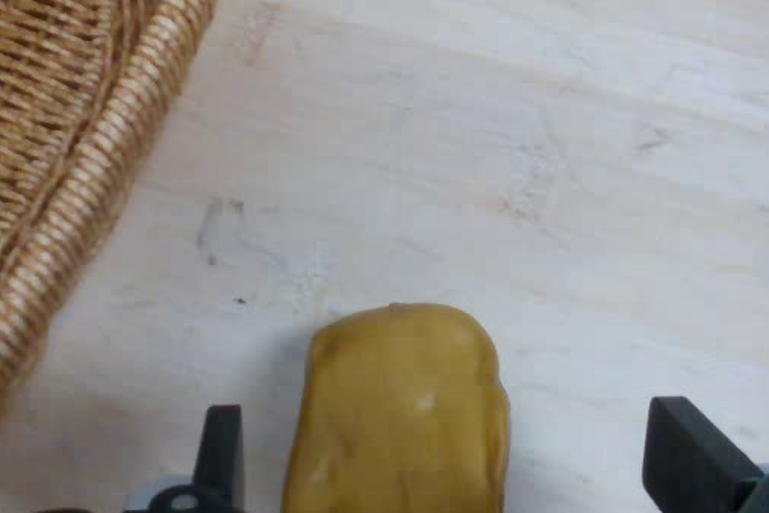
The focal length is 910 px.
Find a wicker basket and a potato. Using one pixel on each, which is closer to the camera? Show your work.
Wicker basket: pixel (35, 264), depth ~ 18.9 cm
Potato: pixel (400, 432), depth ~ 20.9 cm
Comparison: 18.9 < 20.9
Closer to the camera: wicker basket
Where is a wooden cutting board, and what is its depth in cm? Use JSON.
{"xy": [536, 144], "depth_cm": 27.7}
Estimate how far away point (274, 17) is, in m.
0.291
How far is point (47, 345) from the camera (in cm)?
26.3
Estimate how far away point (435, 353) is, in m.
0.215
